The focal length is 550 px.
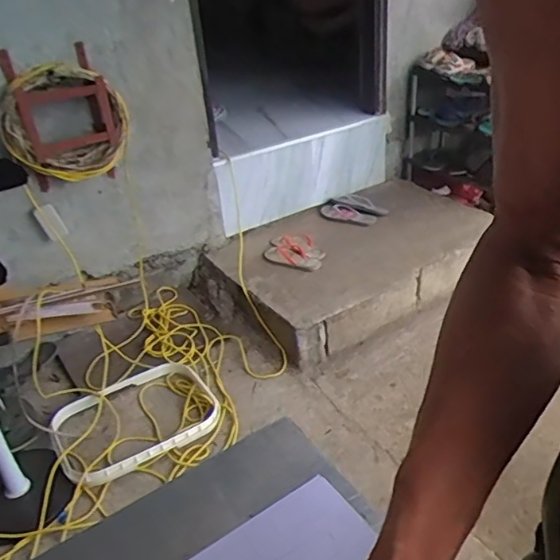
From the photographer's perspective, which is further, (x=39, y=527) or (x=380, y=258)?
(x=380, y=258)

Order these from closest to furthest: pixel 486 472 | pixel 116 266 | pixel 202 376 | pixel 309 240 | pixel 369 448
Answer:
1. pixel 486 472
2. pixel 369 448
3. pixel 202 376
4. pixel 116 266
5. pixel 309 240

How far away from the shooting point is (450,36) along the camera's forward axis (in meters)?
2.532

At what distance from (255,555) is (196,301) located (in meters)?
1.655

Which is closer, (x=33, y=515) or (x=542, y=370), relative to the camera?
(x=542, y=370)

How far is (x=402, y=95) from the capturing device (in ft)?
8.446

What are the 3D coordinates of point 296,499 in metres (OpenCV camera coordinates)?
(0.014, 0.191, 0.482)

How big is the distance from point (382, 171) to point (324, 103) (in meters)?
0.431

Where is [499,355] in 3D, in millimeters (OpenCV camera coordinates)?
(133, 46, 334)

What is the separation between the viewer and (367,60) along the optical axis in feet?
8.478

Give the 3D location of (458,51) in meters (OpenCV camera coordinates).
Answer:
(0.788, -1.009, 2.438)

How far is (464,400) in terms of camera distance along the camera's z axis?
322 millimetres

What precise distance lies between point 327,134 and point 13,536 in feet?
6.082

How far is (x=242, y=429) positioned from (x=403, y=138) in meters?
1.663

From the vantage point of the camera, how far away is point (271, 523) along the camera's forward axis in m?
0.465

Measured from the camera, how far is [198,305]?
6.758ft

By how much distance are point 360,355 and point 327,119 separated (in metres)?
1.202

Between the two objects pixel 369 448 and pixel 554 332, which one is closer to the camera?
pixel 554 332

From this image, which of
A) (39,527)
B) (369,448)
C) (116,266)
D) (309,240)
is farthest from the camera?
(309,240)

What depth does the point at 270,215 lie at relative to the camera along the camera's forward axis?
2.317 metres

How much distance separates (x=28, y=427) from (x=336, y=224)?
4.486 feet

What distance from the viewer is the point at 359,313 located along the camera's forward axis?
182.4 centimetres

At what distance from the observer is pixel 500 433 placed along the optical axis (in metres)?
0.328
